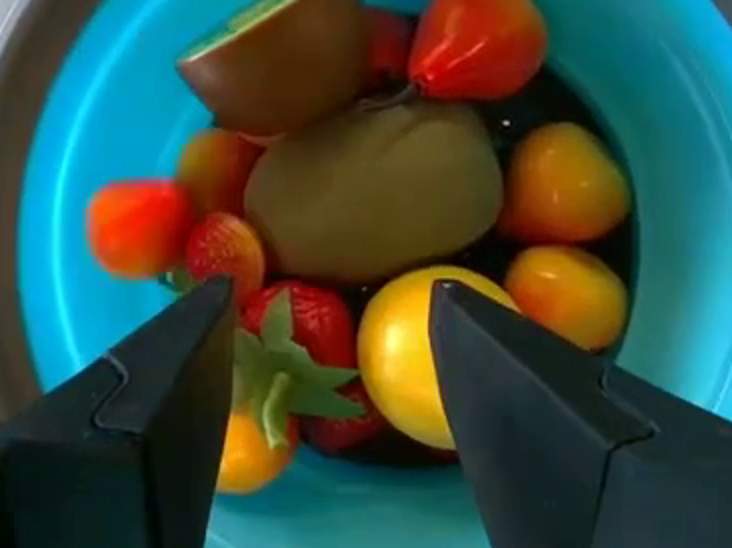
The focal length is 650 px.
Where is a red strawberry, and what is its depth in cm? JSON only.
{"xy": [481, 35], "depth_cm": 15.1}
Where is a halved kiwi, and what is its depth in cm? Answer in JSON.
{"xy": [271, 41], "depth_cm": 14.7}
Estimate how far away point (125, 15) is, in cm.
17.5
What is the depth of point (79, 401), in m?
0.065
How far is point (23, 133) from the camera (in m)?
0.175
